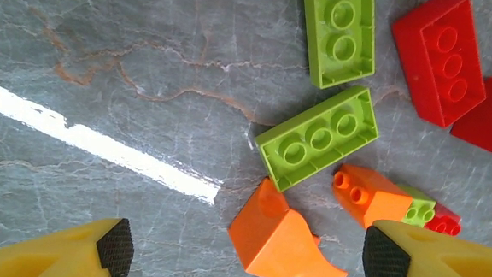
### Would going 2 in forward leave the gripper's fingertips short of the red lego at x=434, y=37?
Yes.

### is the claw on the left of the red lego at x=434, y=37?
Yes.

